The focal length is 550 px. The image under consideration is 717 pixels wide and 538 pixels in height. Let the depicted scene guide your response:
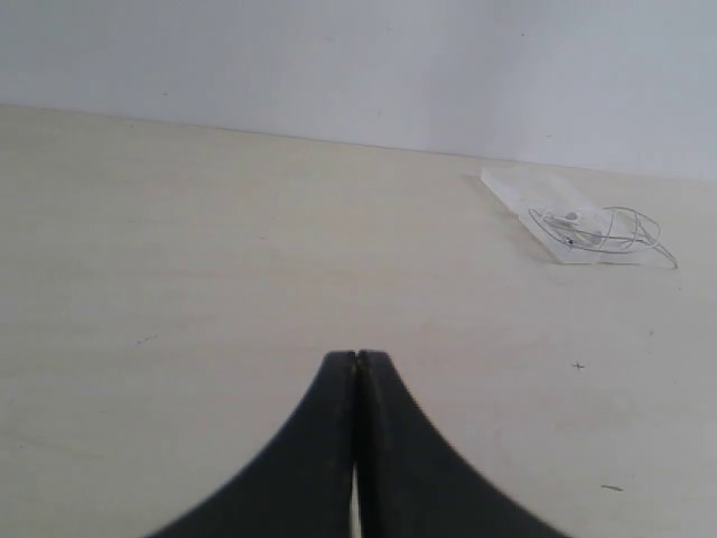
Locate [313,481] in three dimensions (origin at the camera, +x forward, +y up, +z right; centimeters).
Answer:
(7.0, -3.0, -0.5)

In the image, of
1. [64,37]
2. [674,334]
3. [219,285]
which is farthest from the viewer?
[64,37]

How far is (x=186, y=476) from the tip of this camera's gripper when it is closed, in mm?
217

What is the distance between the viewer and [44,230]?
0.442 metres

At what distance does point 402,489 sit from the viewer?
2.72 inches

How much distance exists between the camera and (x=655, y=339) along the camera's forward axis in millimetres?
482

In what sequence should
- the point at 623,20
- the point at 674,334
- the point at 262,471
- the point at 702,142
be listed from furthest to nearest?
the point at 702,142
the point at 623,20
the point at 674,334
the point at 262,471

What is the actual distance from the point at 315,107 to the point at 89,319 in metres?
0.394

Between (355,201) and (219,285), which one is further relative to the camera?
(355,201)

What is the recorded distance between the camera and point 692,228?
69.0 cm

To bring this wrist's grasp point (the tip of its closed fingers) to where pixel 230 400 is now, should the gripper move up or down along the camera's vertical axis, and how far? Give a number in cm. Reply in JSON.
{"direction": "down", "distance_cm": 6.4}

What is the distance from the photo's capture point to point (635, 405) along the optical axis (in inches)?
16.08

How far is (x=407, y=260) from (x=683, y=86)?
21.01 inches

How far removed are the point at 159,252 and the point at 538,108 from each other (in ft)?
1.745

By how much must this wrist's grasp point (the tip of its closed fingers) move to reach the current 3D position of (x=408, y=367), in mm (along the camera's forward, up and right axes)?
(274, -56, 35)

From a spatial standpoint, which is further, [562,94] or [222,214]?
[562,94]

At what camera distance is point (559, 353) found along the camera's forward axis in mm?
439

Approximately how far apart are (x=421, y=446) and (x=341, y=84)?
2.053 feet

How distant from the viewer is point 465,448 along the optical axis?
344mm

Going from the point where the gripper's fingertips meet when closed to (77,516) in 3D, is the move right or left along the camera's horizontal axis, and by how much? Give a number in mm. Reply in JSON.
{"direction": "left", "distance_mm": 135}

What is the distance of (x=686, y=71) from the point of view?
0.755m

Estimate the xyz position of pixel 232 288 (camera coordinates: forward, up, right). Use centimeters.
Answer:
(42.7, -3.5, -9.6)

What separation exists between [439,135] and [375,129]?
89mm

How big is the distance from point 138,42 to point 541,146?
1.741 feet

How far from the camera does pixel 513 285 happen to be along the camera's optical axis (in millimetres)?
510

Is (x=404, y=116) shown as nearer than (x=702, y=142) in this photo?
Yes

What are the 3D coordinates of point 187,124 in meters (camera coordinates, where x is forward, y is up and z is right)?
(0.657, 0.140, -0.200)
